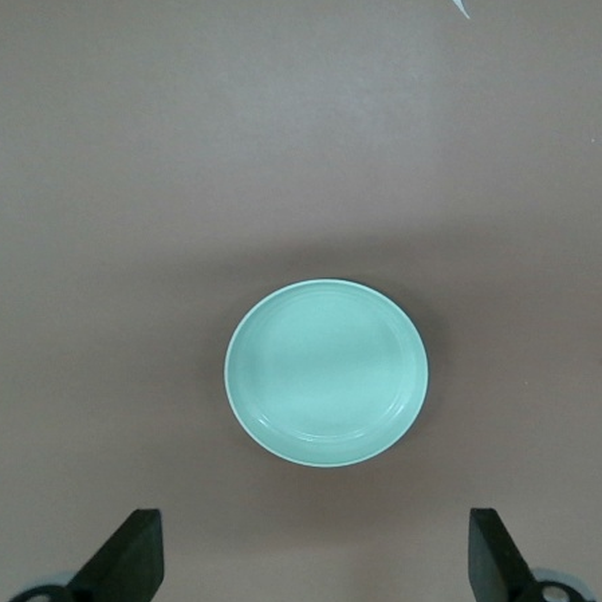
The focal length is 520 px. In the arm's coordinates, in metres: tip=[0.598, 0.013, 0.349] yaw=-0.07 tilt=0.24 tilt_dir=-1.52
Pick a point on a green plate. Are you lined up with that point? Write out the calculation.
Green plate: at (326, 373)
Where the gripper would land: (327, 270)
Offset right in the picture ≈ -0.004 m
Offset up in the picture ≈ -0.104 m
Picture right, in the arm's axes = (cos(yaw), sin(yaw)) = (cos(-0.07), sin(-0.07)) = (0.998, -0.070)
Picture up, in the arm's axes = (-sin(yaw), cos(yaw)) = (0.070, 0.998)
Move = offset right × picture right + offset up × picture up = -0.004 × (0.998, -0.070) + (-0.104) × (0.070, 0.998) = (-0.011, -0.104) m
Goal = tip + move = (0.598, 0.013) + (-0.011, -0.104) = (0.587, -0.091) m
Length of the move = √((-0.011)² + (-0.104)²) = 0.105 m
Lined up (within 0.02 m)? 0.105 ≥ 0.02, so no
